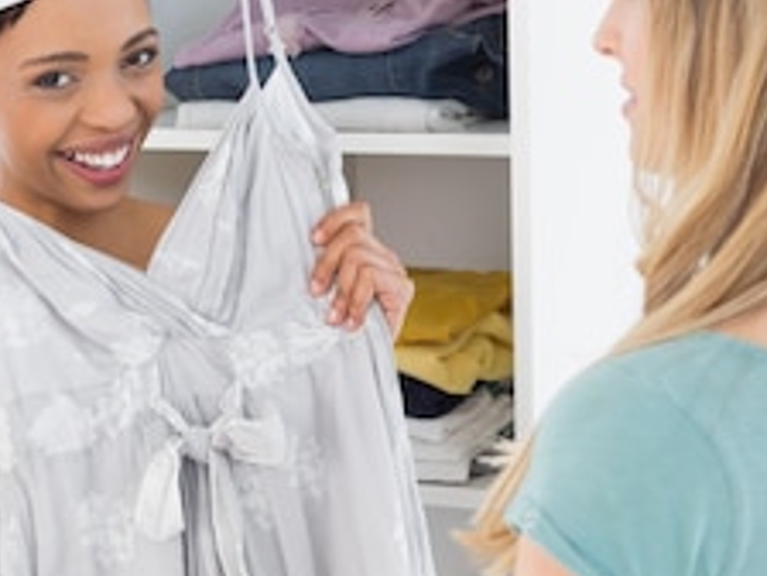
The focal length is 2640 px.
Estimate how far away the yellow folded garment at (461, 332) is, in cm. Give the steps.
Endpoints: (454, 269), (454, 397)
Actual size ≈ 10.7 cm
Size in the image = 397 - 269 = 128 px
Depth = focal length × actual size / size in the image = 2640 × 10.7 / 128 = 220.7 cm
